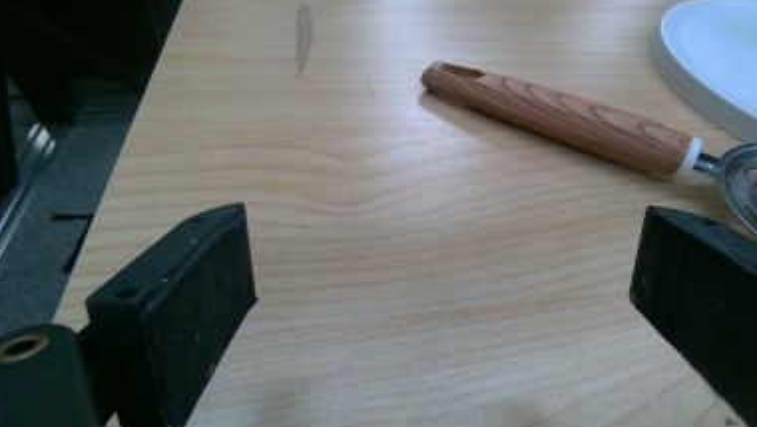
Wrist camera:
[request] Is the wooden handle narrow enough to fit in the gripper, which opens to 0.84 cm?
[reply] No
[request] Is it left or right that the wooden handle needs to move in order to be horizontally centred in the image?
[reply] Left
